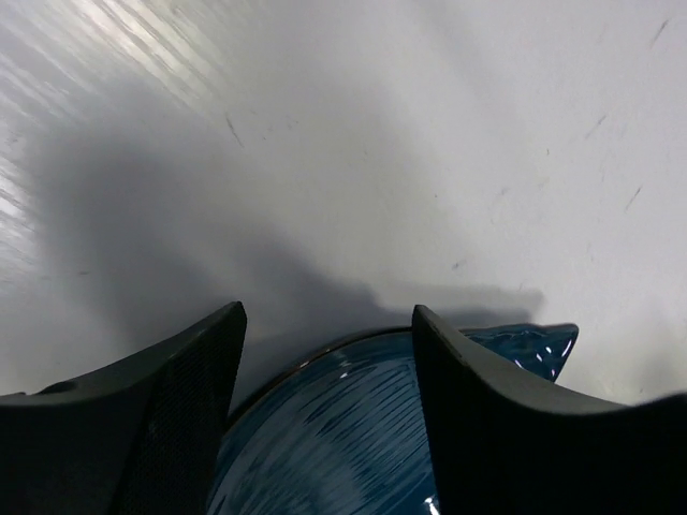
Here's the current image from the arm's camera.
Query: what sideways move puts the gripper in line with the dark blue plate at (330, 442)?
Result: 0.1 cm right.
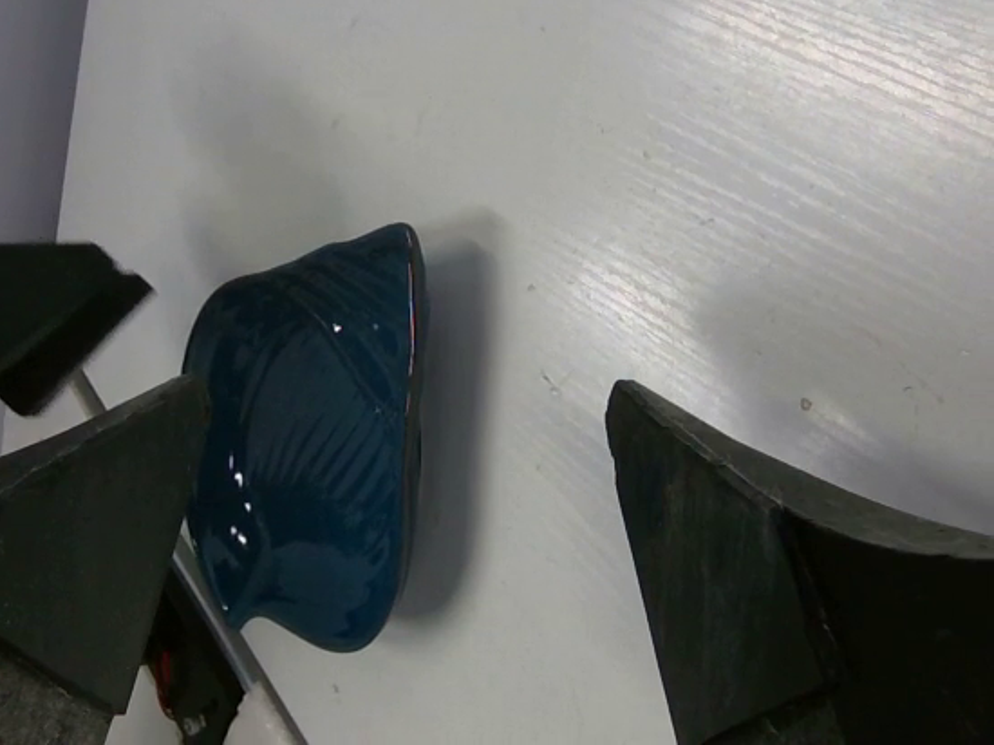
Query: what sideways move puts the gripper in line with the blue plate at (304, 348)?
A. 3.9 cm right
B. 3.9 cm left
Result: B
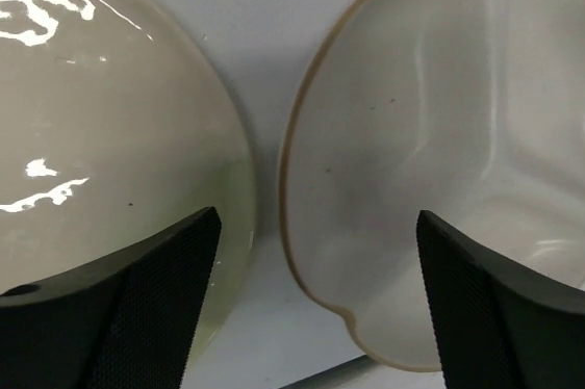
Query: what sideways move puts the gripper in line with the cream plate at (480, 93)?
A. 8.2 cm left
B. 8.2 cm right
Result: B
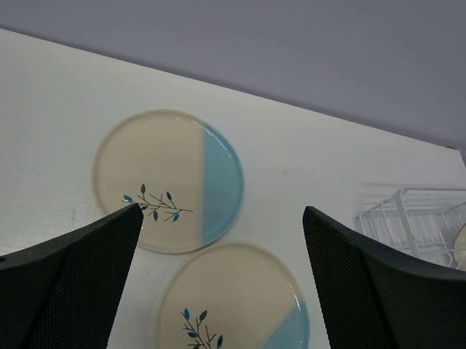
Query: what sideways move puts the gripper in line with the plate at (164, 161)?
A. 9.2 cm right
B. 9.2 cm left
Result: B
